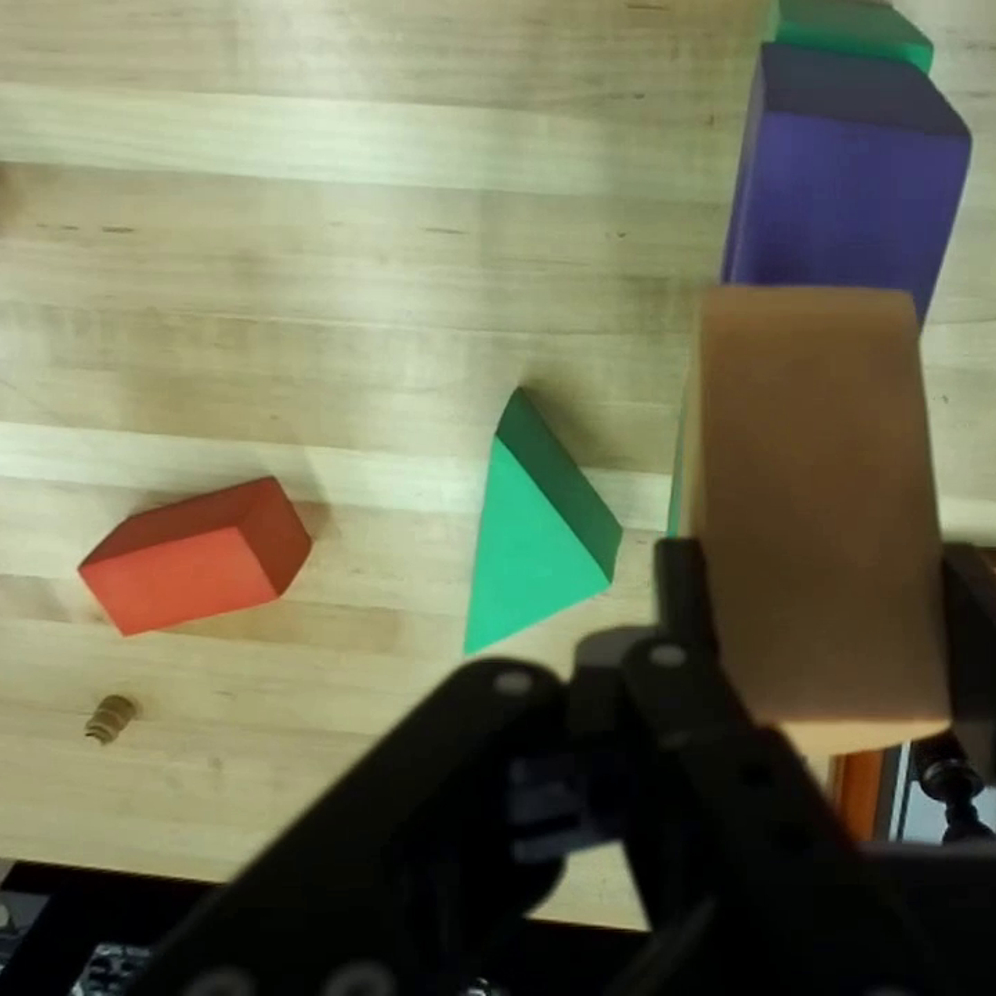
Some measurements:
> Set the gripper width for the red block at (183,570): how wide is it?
4.9 cm
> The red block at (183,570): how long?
8.4 cm
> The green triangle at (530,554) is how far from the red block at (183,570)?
13.7 cm
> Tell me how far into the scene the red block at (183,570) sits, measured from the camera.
38.9 cm
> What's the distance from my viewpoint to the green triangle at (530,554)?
36.7 cm
